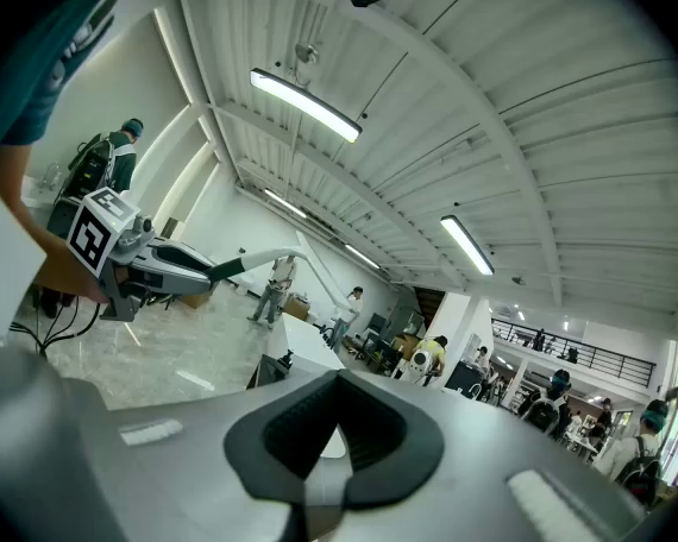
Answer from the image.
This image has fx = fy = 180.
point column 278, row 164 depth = 10.6 ft.
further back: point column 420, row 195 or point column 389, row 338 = Point column 389, row 338.
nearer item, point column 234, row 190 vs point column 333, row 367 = Point column 333, row 367.
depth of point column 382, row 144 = 5.7 ft.
